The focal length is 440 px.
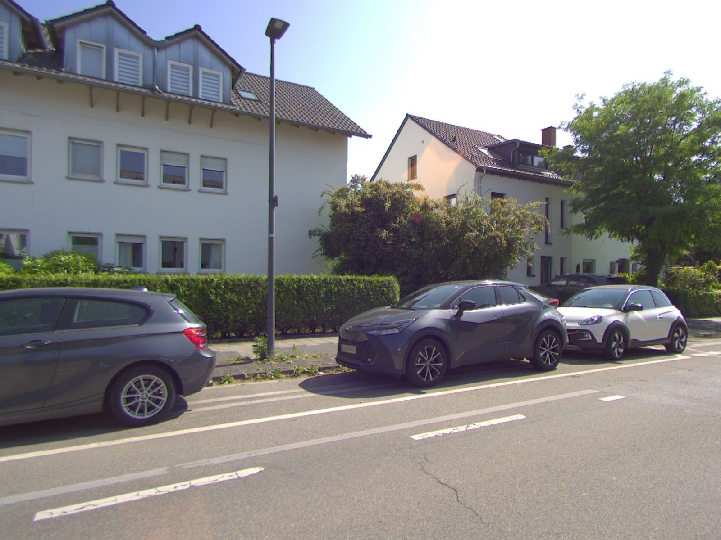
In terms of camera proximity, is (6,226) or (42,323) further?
(6,226)

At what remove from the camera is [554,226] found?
2368cm

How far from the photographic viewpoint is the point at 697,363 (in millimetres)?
7373

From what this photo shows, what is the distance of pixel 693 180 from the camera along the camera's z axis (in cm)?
1723

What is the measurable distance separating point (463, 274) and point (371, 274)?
14.2 feet

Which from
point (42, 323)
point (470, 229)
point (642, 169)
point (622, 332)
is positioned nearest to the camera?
point (42, 323)

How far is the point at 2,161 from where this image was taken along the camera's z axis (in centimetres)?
1295

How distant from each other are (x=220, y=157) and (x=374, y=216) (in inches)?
233

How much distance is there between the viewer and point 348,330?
21.7 feet

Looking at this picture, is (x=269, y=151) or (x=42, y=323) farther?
(x=269, y=151)

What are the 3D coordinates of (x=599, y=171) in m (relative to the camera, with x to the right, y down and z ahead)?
(10.30, -4.09, 18.88)

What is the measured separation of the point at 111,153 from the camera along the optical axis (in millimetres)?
14125

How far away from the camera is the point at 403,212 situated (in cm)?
1439

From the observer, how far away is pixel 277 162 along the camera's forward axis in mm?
16606

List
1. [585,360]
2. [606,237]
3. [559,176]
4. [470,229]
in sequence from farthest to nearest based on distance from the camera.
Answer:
[606,237] > [559,176] > [470,229] > [585,360]

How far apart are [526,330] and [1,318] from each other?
7.07m

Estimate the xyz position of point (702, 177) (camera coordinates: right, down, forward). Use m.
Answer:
(13.96, -3.63, 17.73)

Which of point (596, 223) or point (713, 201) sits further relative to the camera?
point (596, 223)

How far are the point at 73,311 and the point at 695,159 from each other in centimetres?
2260

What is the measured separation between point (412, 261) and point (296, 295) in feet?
33.0

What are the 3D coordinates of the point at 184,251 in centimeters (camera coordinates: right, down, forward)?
(-590, -58, 1514)

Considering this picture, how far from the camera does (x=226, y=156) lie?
15729 millimetres

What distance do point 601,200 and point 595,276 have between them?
3.82m
